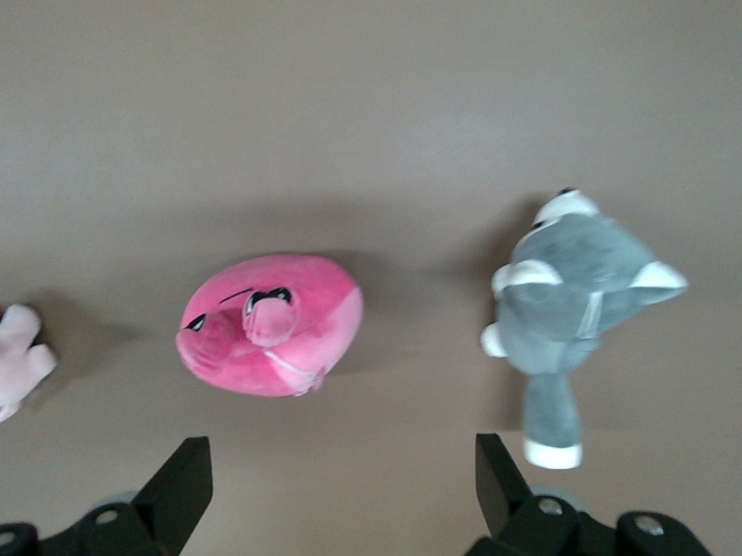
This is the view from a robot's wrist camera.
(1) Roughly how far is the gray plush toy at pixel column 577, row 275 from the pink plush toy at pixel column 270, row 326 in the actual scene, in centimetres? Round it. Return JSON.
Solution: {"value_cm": 25}
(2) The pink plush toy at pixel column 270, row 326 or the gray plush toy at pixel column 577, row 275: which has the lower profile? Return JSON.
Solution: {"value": "gray plush toy"}
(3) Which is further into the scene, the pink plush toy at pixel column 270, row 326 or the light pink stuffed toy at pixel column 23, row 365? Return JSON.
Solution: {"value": "light pink stuffed toy"}
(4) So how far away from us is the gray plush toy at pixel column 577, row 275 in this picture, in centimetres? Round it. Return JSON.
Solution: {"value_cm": 37}
